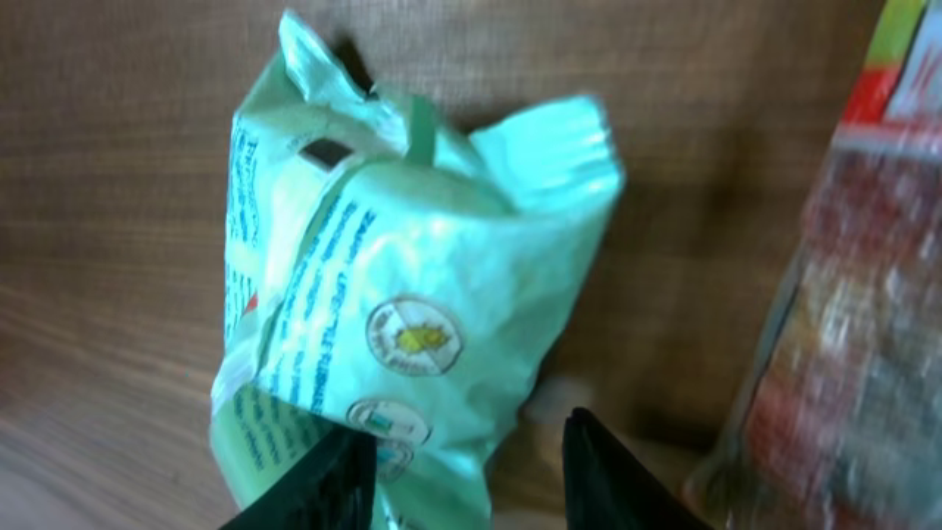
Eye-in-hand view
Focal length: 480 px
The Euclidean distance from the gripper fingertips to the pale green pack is 48 millimeters.
